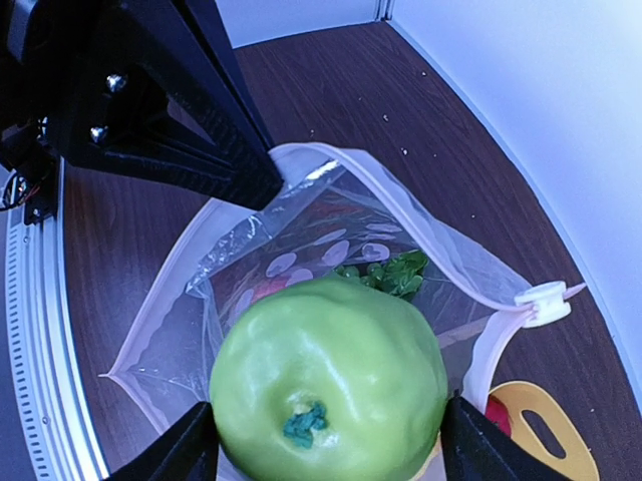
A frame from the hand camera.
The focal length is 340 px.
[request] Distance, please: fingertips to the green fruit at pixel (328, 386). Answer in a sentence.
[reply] The gap from the gripper tips to the green fruit at pixel (328, 386) is around 2.6 centimeters.
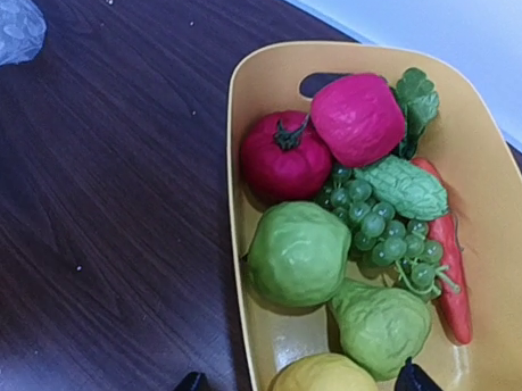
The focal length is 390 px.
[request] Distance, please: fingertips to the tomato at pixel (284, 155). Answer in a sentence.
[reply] The gap from the gripper tips to the tomato at pixel (284, 155) is around 21.3 centimeters.
